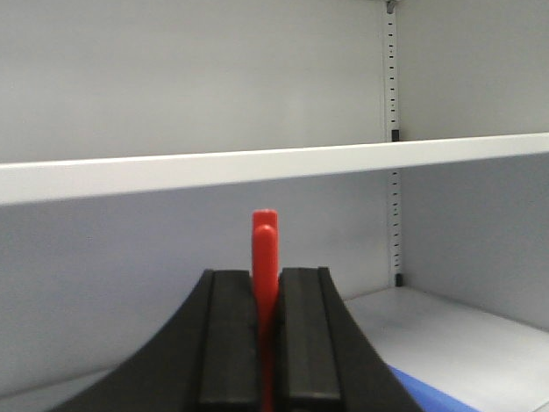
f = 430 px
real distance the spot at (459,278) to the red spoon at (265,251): 28 inches
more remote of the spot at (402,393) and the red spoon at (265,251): the red spoon at (265,251)
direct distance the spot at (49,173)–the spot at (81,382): 17 inches
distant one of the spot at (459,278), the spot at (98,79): the spot at (459,278)
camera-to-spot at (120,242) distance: 22 inches
